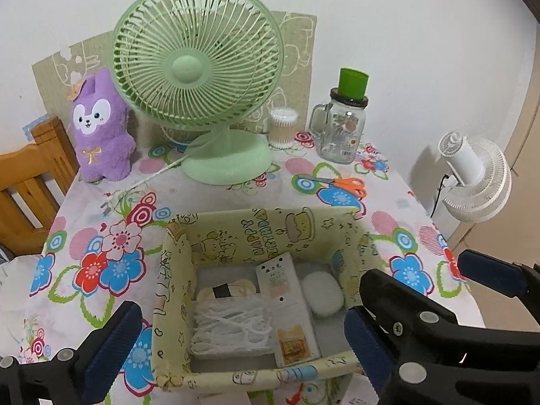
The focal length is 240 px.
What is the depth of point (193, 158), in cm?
42.9
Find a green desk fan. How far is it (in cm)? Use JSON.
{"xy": [199, 75], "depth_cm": 22.5}
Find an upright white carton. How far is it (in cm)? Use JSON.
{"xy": [286, 305], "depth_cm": 23.8}
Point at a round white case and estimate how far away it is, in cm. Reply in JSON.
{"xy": [322, 293], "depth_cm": 25.3}
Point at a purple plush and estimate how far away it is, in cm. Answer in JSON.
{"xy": [102, 127], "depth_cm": 35.8}
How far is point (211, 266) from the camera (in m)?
0.288
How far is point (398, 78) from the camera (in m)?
0.425
